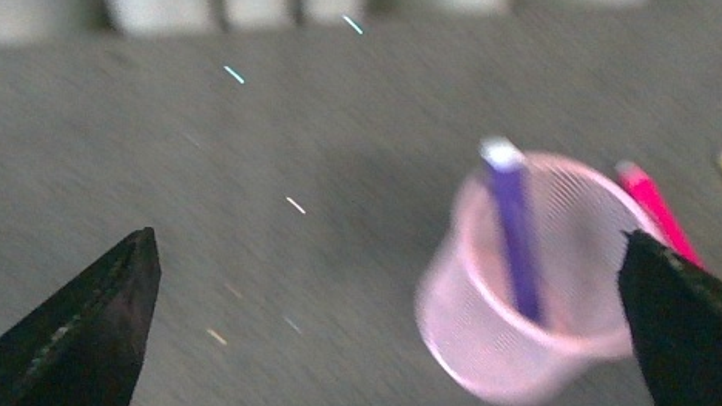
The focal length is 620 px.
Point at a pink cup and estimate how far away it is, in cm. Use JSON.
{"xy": [514, 360], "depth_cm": 25.9}
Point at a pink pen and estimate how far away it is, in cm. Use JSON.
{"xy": [633, 179], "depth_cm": 40.1}
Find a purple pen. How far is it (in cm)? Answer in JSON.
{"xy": [503, 159], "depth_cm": 25.7}
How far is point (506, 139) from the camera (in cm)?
42.2
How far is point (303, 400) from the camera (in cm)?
30.2
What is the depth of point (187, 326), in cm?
32.0
